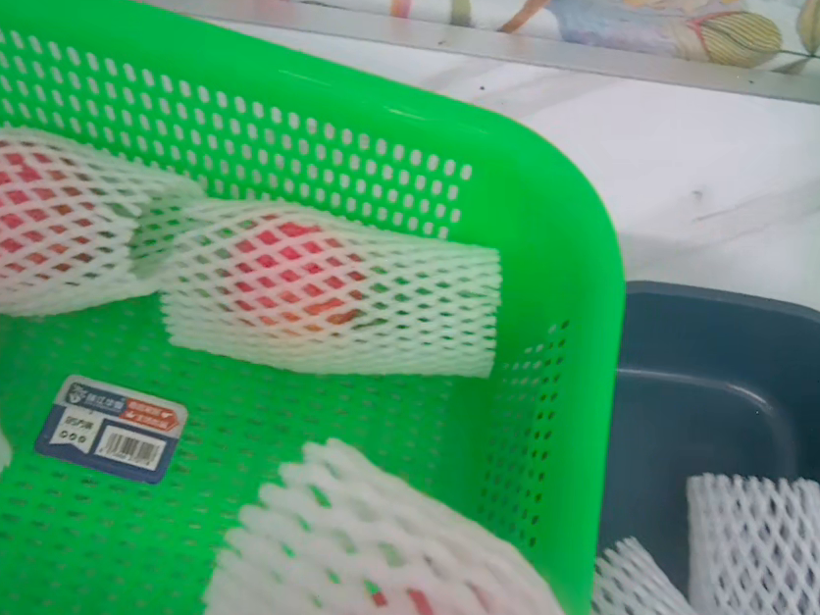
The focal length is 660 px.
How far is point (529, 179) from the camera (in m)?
0.26
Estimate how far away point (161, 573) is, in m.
0.27
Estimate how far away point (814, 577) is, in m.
0.27
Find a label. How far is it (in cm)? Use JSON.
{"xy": [111, 430], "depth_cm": 28.3}
